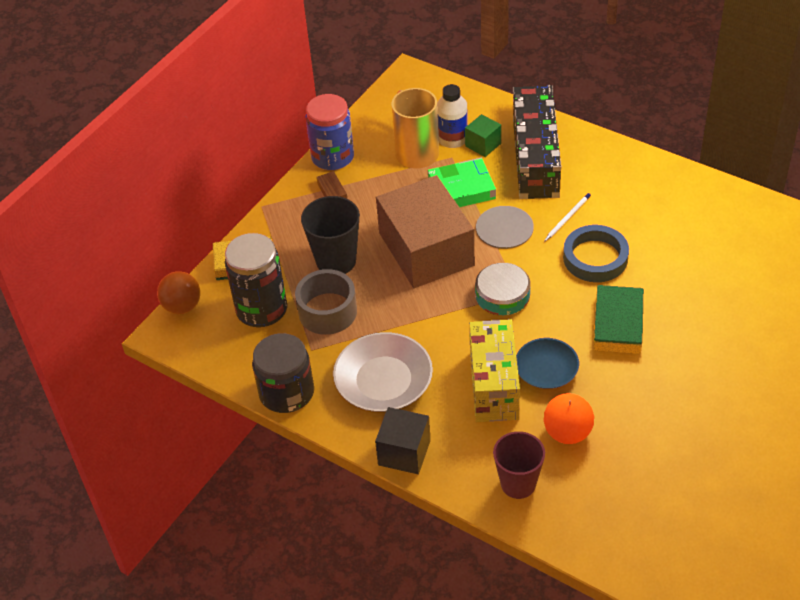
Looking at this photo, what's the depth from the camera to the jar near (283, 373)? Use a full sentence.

In this image, the depth of the jar near (283, 373) is roughly 1.90 m.

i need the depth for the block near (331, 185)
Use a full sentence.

From where the picture was taken, the block near (331, 185) is about 2.25 m away.

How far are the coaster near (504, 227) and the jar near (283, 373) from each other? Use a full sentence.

The real-world distance between the coaster near (504, 227) and the jar near (283, 373) is approximately 0.49 m.

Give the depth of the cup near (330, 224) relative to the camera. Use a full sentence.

The cup near (330, 224) has a depth from the camera of 2.15 m.

